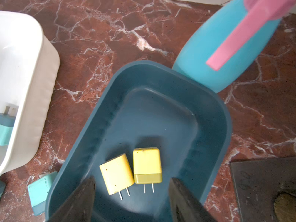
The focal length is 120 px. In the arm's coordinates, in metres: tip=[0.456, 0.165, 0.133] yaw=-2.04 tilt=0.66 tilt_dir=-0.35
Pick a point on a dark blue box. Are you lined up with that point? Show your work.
Dark blue box: at (149, 119)
Spot straight below the gripper: (137, 160)
Gap right in the picture ≈ 0.019 m
Gap up in the picture ≈ 0.061 m
Picture right, in the arm's axes = (cos(yaw), sin(yaw)) = (cos(-2.04), sin(-2.04)) = (-0.452, -0.892)
Picture up, in the arm's axes = (-sin(yaw), cos(yaw)) = (0.892, -0.452)
Move = gap right × picture right + gap up × picture up = 0.019 × (-0.452, -0.892) + 0.061 × (0.892, -0.452) = (0.046, -0.045) m
Target = tip + move = (0.456, 0.165) + (0.046, -0.045) = (0.502, 0.120) m
Length of the move = √(0.046² + (-0.045)²) = 0.064 m
Lined up (within 0.02 m)? 0.064 ≥ 0.02, so no
